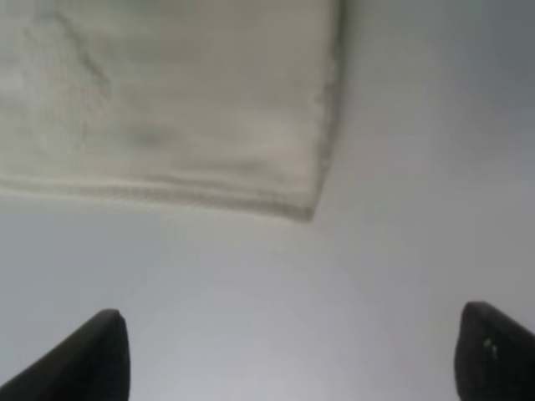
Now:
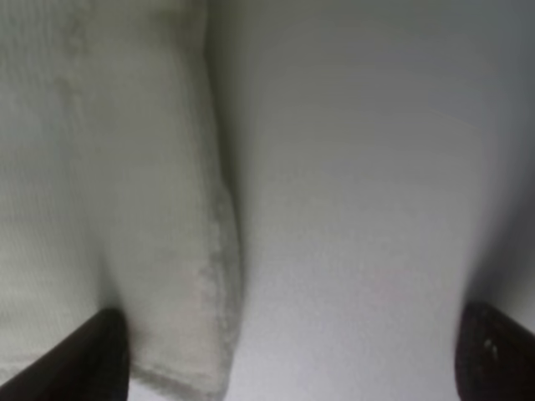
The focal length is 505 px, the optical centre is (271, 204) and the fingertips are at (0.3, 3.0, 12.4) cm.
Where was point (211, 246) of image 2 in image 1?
[326, 78]
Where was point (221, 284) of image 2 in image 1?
[329, 111]
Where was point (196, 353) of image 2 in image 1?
[302, 174]
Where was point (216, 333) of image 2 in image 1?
[318, 156]
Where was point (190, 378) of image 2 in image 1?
[292, 198]
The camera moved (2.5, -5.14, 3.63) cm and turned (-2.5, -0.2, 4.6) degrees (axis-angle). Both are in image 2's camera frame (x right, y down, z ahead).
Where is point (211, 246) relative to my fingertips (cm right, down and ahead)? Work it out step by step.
Same point in image 1: (326, 78)
Lens distortion: small
With the camera's turn undone = (326, 78) rotated by (2.5, 0.2, -4.6) degrees = (317, 50)
Disparity in y = 50 - 246 = -196 px
Pixels from centre = 50 - 204 = -154 px
Depth = (focal length * move down - pixels from centre * move ahead) / disparity = (505 * (-5.14) - (-154) * 3.63) / (-196) = (-2595.7 - (-559.02)) / (-196) = -2036.68 / (-196) = 10.4 cm
Right of the camera = (x - centre x) * depth / focal length = (211 - 271) * 10.4 / 505 = -1.2 cm
Down from the camera = (y - centre y) * depth / focal length = (246 - 204) * 10.4 / 505 = 0.9 cm
From the fingertips = (right, down, depth) - fingertips = (-1.2, 0.9, 10.4) - (0.3, 3.0, 12.4) = (-1.5, -2.1, -2.0) cm
Between the fingers? no
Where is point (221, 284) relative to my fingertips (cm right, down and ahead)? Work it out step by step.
Same point in image 1: (329, 111)
Lens distortion: small
With the camera's turn undone = (329, 111) rotated by (2.5, 0.2, -4.6) degrees = (323, 84)
Disparity in y = 84 - 284 = -200 px
Pixels from centre = 84 - 204 = -120 px
Depth = (focal length * move down - pixels from centre * move ahead) / disparity = (505 * (-5.14) - (-120) * 3.63) / (-200) = (-2595.7 - (-435.6)) / (-200) = -2160.1 / (-200) = 10.8 cm
Right of the camera = (x - centre x) * depth / focal length = (221 - 271) * 10.8 / 505 = -1.1 cm
Down from the camera = (y - centre y) * depth / focal length = (284 - 204) * 10.8 / 505 = 1.7 cm
From the fingertips = (right, down, depth) - fingertips = (-1.1, 1.7, 10.8) - (0.3, 3.0, 12.4) = (-1.4, -1.3, -1.6) cm
Between the fingers? no
